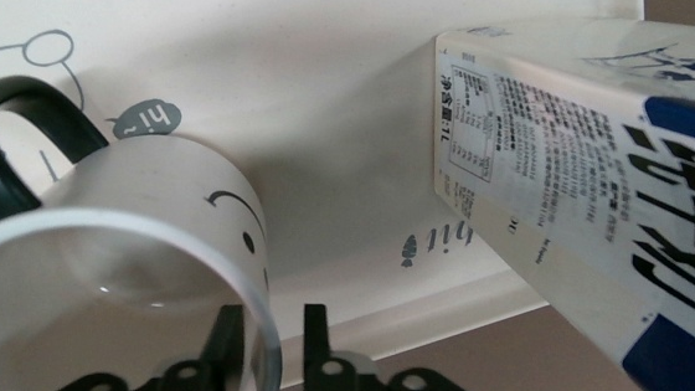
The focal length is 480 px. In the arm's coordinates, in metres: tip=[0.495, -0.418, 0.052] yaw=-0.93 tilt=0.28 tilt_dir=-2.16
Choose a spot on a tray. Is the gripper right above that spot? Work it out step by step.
Tray: pixel (313, 36)
Going straight down, the gripper lands at: (274, 333)
Gap right in the image ≈ 0.022 m
Gap up in the image ≈ 0.092 m
Image right, in the arm's axes = (cos(yaw), sin(yaw)) = (cos(-0.93), sin(-0.93)) = (0.598, -0.802)
Image up, in the arm's axes = (-sin(yaw), cos(yaw)) = (0.802, 0.598)
Move = gap right * image right + gap up * image up = 0.022 * (0.598, -0.802) + 0.092 * (0.802, 0.598) = (0.087, 0.037) m
New position = tip + move = (0.495, -0.418) + (0.087, 0.037) = (0.582, -0.381) m
Distance to move = sqrt(0.087^2 + 0.037^2) = 0.095 m
Lined up (within 0.02 m)? 0.095 >= 0.02, so no
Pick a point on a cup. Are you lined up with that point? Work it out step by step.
Cup: pixel (91, 272)
Going straight down, the gripper lands at: (274, 333)
Gap right in the image ≈ -0.076 m
Gap up in the image ≈ -0.001 m
Image right, in the arm's axes = (cos(yaw), sin(yaw)) = (cos(-0.93), sin(-0.93)) = (0.598, -0.802)
Image up, in the arm's axes = (-sin(yaw), cos(yaw)) = (0.802, 0.598)
Move = gap right * image right + gap up * image up = -0.076 * (0.598, -0.802) + (-0.001) * (0.802, 0.598) = (-0.046, 0.060) m
New position = tip + move = (0.495, -0.418) + (-0.046, 0.060) = (0.449, -0.358) m
Distance to move = sqrt((-0.046)^2 + 0.060^2) = 0.076 m
Lined up (within 0.02 m)? 0.076 >= 0.02, so no
